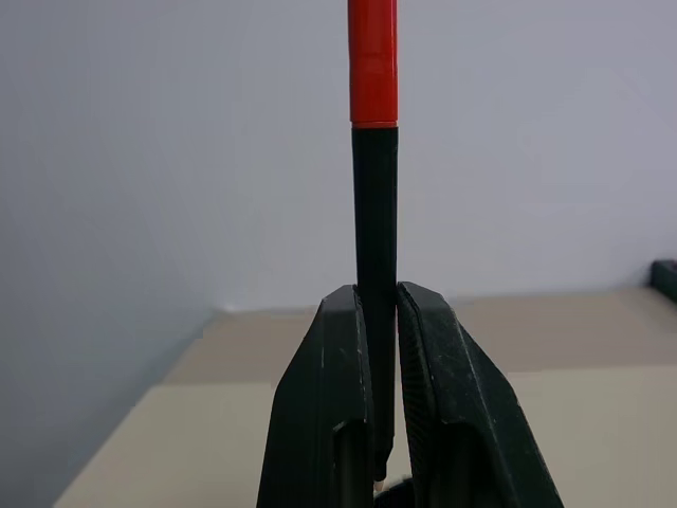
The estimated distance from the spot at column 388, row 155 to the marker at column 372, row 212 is 1.3 centimeters.
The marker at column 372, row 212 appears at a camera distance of 9.3 centimeters.
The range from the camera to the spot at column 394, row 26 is 8.3 centimeters.
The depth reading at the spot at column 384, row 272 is 9.7 centimeters.
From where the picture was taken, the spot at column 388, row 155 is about 9.0 centimeters away.
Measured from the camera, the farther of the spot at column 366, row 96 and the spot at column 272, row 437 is the spot at column 366, row 96.
